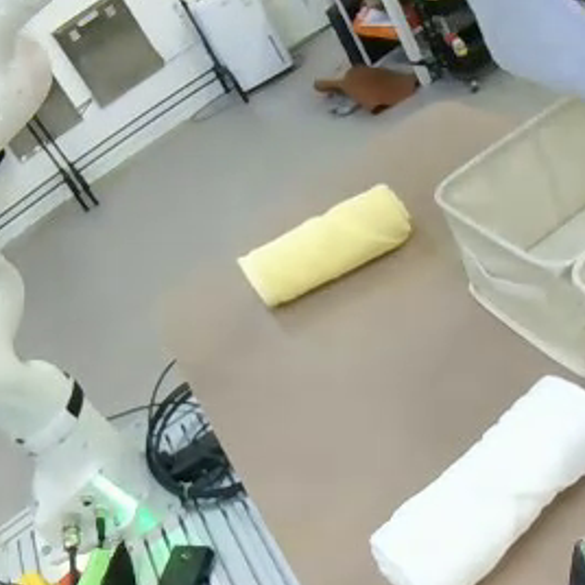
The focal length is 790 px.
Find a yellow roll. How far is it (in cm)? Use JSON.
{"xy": [367, 225], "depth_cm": 96.8}
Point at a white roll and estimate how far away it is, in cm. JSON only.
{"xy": [450, 535], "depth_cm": 59.3}
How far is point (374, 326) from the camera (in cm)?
91.9
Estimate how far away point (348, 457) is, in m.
0.791
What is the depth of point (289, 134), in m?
3.536
